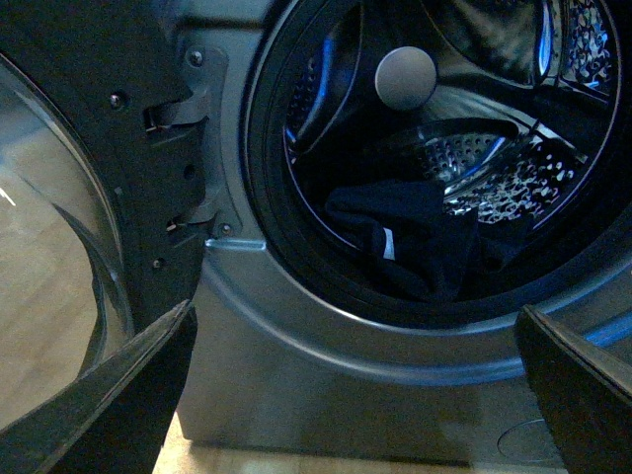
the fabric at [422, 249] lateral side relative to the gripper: Right.
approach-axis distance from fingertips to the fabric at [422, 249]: 30 cm.
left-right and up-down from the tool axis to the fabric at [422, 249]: 11 cm to the right, 16 cm down.
